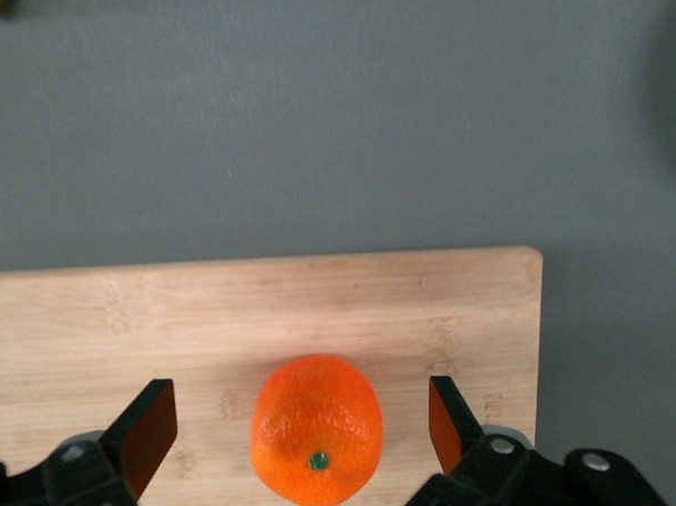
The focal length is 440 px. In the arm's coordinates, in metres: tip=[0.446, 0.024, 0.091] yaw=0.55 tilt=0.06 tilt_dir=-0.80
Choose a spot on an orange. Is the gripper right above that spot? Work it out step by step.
Orange: at (317, 426)
Going straight down, the gripper lands at: (311, 331)
Gap right in the image ≈ 0.004 m
Gap up in the image ≈ -0.027 m
Image right, in the arm's axes = (cos(yaw), sin(yaw)) = (cos(0.55), sin(0.55)) = (0.853, 0.523)
Image up, in the arm's axes = (-sin(yaw), cos(yaw)) = (-0.523, 0.853)
Move = gap right × image right + gap up × image up = 0.004 × (0.853, 0.523) + (-0.027) × (-0.523, 0.853) = (0.018, -0.021) m
Target = tip + move = (0.446, 0.024) + (0.018, -0.021) = (0.464, 0.003) m
Distance to move = √(0.018² + (-0.021)²) = 0.028 m
Lined up (within 0.02 m)? 0.028 ≥ 0.02, so no
